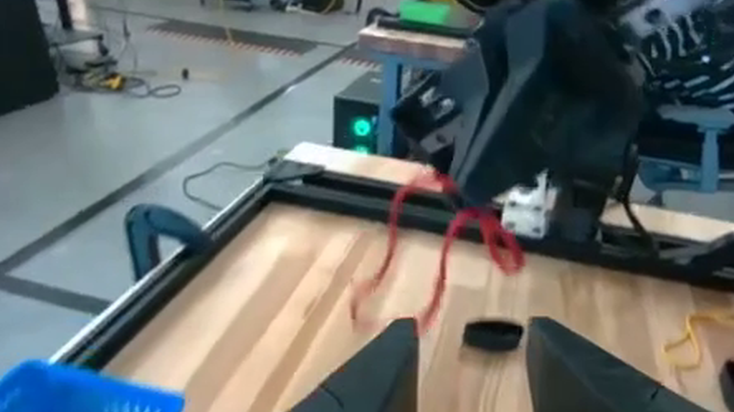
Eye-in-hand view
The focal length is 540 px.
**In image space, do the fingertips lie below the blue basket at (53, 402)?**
No.

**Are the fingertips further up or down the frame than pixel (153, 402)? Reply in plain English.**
In the frame, the fingertips appear further up.

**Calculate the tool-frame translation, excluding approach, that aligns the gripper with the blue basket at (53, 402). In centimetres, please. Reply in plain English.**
To line the gripper up with the blue basket at (53, 402) in its own frame, it should move 25.5 cm to the left and 15.5 cm down.

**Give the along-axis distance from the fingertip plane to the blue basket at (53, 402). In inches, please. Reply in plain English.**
The axial distance from the jaws to the blue basket at (53, 402) is 7.6 in.

